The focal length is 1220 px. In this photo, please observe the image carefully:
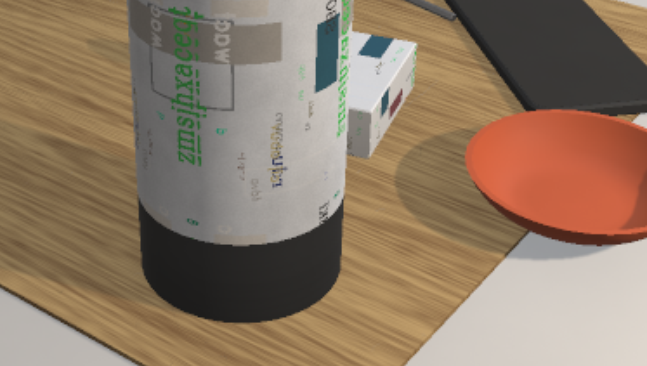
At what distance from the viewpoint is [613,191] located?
59.1 cm

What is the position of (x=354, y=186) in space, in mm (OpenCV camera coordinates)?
(15, 2, 593)

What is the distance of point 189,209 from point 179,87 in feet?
0.178

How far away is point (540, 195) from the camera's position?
58.6cm

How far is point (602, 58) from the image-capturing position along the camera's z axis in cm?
69.1

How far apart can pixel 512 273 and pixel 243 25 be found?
0.608 ft

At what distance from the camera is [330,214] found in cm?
50.3

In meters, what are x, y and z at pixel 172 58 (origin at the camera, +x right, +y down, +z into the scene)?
(-0.055, -0.046, 0.445)

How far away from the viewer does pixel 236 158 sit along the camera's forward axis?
1.516 ft

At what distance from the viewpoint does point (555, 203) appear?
1.905 ft

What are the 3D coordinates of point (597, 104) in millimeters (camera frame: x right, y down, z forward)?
(139, -41, 649)

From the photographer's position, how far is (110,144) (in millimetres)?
616

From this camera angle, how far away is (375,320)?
513mm

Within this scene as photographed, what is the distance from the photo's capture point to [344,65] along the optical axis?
471 mm

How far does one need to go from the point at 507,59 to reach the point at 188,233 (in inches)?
10.52
